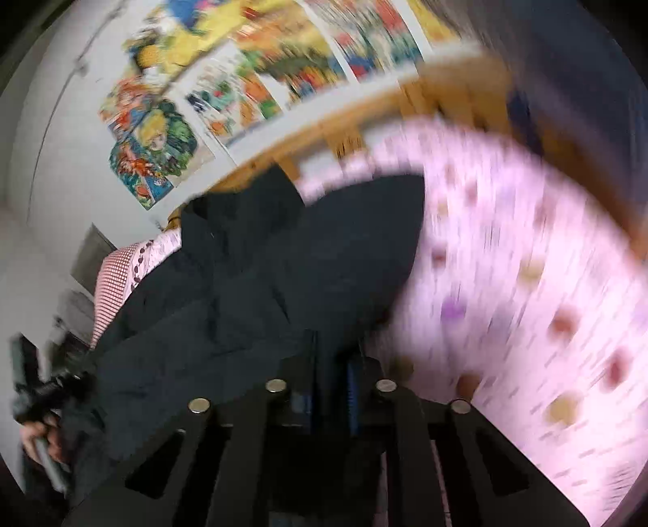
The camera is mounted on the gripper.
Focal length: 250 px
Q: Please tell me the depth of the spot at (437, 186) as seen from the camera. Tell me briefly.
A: The spot at (437, 186) is at a depth of 8.9 in.
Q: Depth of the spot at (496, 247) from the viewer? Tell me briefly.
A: The spot at (496, 247) is at a depth of 5.9 in.
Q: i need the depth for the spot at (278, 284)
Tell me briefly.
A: From the viewpoint of this photo, the spot at (278, 284) is 8.3 in away.
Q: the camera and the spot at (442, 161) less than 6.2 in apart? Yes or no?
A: no
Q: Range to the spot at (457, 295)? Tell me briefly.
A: From where the picture was taken, the spot at (457, 295) is about 5.9 in away.
